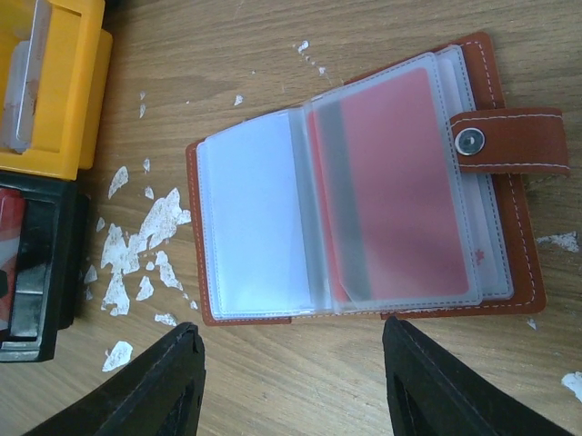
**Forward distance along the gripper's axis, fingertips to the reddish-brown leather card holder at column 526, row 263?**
3.0 centimetres.

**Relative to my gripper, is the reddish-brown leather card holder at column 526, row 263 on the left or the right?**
Right.

